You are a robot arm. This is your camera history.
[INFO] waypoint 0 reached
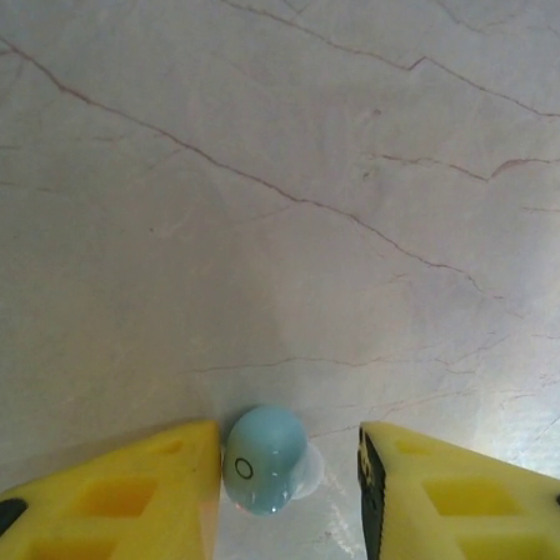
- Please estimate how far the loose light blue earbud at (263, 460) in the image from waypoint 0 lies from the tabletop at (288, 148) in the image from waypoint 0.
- Approx. 55 millimeters.
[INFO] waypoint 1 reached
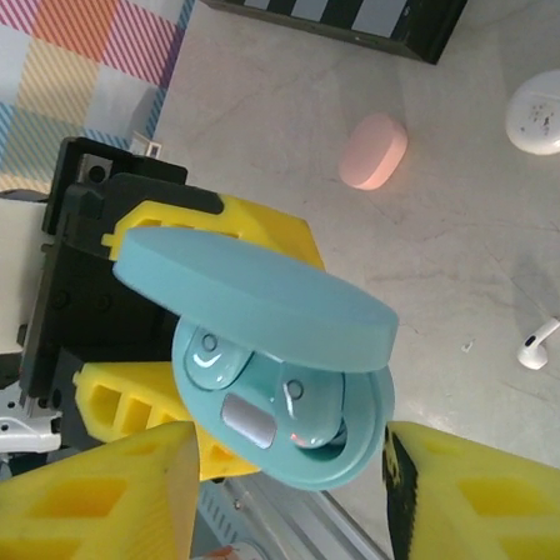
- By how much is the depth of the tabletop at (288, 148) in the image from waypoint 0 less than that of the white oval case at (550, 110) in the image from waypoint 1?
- 207 millimeters.
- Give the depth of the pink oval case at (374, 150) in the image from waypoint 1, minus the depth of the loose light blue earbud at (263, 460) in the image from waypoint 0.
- 281 millimeters.
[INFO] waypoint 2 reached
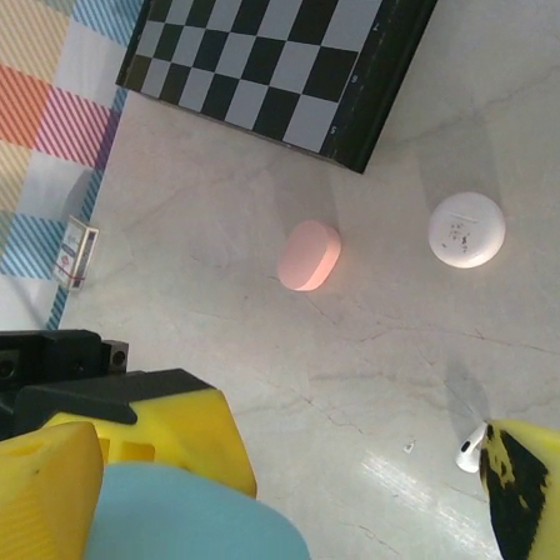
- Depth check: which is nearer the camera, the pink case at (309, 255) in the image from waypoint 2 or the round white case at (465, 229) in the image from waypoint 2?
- The round white case.
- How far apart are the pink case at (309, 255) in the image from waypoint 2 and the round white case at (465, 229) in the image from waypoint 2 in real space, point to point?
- Approx. 122 millimeters.
